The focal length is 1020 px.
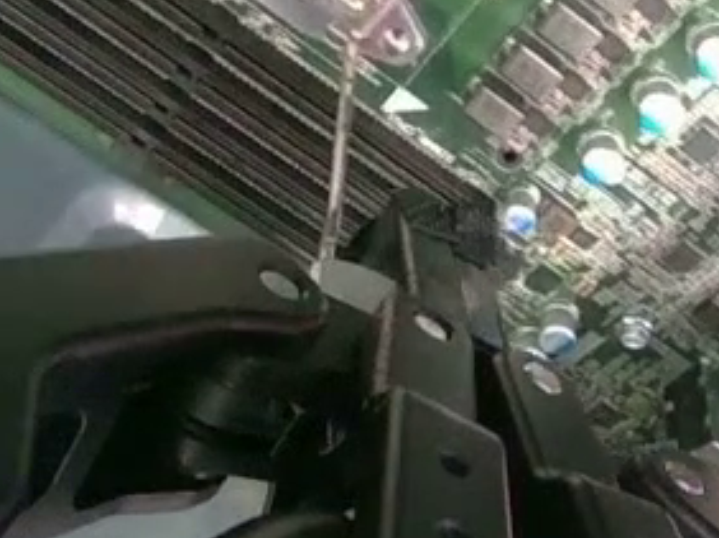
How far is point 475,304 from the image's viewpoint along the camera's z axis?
0.135 meters

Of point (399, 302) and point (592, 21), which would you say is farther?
point (592, 21)

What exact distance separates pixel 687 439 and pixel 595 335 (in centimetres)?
3.0

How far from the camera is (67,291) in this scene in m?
0.091

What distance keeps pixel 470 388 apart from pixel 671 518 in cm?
2.6

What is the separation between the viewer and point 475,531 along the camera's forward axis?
0.083 metres

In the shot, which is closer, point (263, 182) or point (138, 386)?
point (138, 386)

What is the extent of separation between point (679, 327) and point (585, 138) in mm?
53

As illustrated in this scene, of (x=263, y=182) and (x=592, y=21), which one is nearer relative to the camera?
(x=592, y=21)

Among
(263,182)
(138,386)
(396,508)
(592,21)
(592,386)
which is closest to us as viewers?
(396,508)

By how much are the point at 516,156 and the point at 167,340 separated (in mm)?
124

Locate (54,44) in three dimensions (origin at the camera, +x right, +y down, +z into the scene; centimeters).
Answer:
(-6.1, -4.5, 20.4)

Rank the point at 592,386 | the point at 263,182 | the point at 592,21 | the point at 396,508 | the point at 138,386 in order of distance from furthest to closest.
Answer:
the point at 592,386 > the point at 263,182 > the point at 592,21 > the point at 138,386 > the point at 396,508

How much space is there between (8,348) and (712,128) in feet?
0.498

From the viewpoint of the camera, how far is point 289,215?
0.220 metres

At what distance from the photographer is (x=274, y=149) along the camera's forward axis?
0.211m

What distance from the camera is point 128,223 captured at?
0.719ft

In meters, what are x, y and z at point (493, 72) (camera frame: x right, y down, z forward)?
(0.025, -0.037, 0.194)

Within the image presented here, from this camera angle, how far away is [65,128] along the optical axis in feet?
0.708

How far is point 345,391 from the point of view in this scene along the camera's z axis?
0.112 meters

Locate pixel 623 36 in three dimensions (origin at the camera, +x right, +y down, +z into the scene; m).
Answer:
(0.048, -0.042, 0.186)

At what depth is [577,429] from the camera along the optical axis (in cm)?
11.6

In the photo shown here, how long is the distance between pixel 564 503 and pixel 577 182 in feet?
0.382
